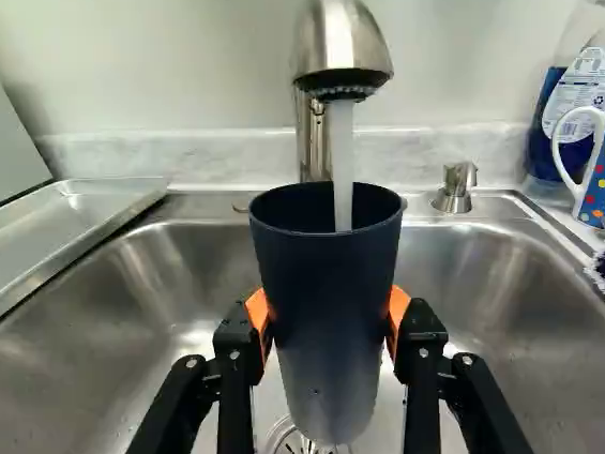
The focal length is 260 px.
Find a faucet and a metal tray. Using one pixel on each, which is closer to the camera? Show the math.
Faucet: pixel (339, 59), depth ≈ 11.4 cm
Metal tray: pixel (34, 236), depth ≈ 35.2 cm
Comparison: 11.4 < 35.2
Closer to the camera: faucet
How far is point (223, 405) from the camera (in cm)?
10.1
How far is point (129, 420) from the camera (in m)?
0.325
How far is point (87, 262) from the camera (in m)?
0.296
